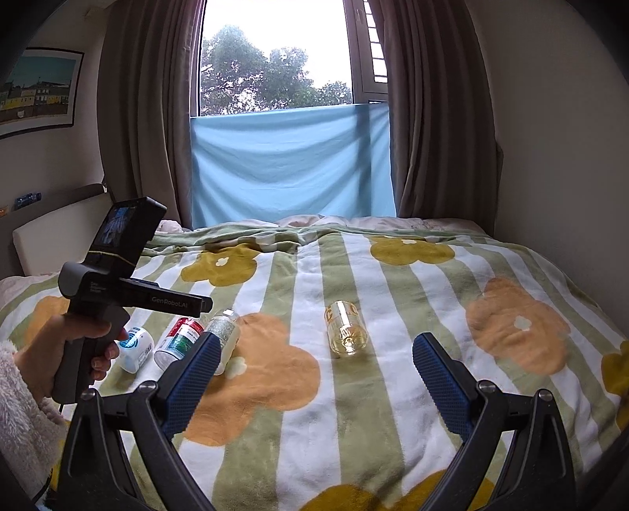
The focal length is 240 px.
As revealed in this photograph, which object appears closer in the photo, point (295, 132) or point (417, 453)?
point (417, 453)

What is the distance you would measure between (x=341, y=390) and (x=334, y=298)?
23.5cm

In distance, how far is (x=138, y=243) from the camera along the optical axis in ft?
0.556

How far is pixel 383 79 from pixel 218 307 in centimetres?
128.9

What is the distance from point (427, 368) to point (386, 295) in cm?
41.5

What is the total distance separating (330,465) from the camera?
19.8 cm

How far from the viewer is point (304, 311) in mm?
484

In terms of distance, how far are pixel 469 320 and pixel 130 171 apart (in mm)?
1490

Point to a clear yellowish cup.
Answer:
(346,328)

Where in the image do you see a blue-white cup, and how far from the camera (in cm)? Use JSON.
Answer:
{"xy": [136, 348], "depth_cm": 31.7}

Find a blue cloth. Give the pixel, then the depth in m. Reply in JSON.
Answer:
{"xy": [291, 165], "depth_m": 1.126}

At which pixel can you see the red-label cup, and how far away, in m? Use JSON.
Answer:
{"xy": [179, 340], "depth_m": 0.333}

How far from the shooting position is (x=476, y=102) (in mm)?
773

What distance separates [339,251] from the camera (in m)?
0.662

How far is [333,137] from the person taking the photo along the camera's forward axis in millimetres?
1073

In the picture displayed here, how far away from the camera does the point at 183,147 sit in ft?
3.072

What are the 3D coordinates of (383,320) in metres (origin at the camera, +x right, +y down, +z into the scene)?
(0.129, 0.099, 0.438)

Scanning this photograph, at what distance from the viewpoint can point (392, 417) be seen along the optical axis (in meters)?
0.251

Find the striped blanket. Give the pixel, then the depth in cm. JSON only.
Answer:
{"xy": [393, 393], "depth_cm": 28.5}

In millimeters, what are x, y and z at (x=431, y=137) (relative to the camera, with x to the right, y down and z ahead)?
(528, -596, 889)

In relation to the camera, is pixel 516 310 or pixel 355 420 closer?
pixel 355 420

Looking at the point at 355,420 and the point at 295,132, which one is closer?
the point at 355,420
